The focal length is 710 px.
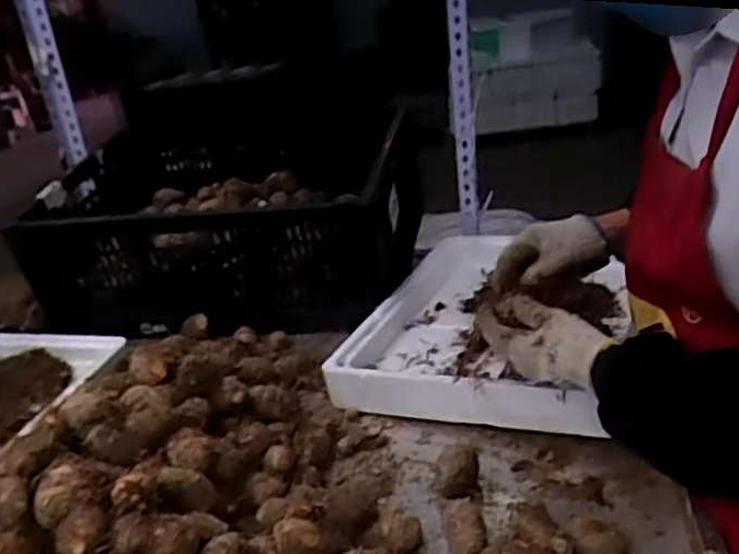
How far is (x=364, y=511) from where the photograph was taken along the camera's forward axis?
0.652 metres

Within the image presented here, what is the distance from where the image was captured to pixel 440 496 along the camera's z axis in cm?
71.8

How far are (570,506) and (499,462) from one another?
9.6 cm

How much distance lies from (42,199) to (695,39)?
0.955 meters

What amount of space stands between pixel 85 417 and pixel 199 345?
1.163 ft

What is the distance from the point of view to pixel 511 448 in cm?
76.7

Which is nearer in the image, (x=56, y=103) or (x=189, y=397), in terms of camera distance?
(x=189, y=397)

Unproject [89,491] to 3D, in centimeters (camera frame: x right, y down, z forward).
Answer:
(-22.2, 17.0, 57.2)

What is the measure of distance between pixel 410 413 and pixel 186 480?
0.289 meters

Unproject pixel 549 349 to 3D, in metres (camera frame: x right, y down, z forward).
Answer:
(0.164, 0.066, 0.644)

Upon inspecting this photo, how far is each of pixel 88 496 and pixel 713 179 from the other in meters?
0.529

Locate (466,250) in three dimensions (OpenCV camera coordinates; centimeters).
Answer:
(15.0, -4.1, 108.7)

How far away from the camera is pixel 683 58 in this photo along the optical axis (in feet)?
1.740

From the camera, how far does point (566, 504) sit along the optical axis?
685mm

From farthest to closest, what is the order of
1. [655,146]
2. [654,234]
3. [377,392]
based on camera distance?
[377,392] > [655,146] > [654,234]

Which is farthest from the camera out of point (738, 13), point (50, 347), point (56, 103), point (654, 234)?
point (56, 103)

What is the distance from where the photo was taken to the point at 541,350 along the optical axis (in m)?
0.648

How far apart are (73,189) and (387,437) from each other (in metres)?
0.755

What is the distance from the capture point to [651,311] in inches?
24.16

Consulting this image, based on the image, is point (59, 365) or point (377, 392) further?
point (59, 365)

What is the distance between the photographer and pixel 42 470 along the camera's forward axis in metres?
0.609

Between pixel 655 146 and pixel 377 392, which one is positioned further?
pixel 377 392

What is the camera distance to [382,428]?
834 millimetres
